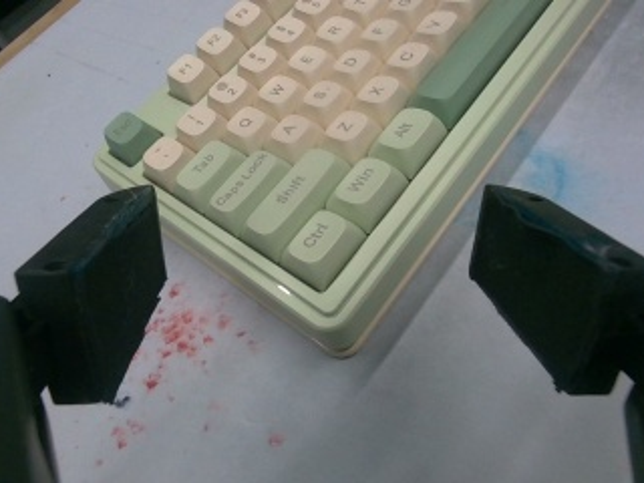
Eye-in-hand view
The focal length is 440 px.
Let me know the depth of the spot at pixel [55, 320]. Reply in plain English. The depth of the spot at pixel [55, 320] is 2.8 in.
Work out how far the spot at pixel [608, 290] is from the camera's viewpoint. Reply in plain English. Measured from the camera, the spot at pixel [608, 290] is 2.9 in away.
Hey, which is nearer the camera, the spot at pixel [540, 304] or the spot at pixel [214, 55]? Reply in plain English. From the camera's viewpoint, the closer of the spot at pixel [540, 304] and the spot at pixel [214, 55] is the spot at pixel [540, 304].
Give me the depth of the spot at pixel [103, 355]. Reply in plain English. In this image, the depth of the spot at pixel [103, 355] is roughly 3.0 in.
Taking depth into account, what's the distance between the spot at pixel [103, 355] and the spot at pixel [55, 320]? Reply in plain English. The spot at pixel [55, 320] lies at a distance from the spot at pixel [103, 355] of about 0.4 in.
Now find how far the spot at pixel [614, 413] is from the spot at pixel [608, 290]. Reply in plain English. The straight-line distance between the spot at pixel [608, 290] and the spot at pixel [614, 413] is 2.4 in.
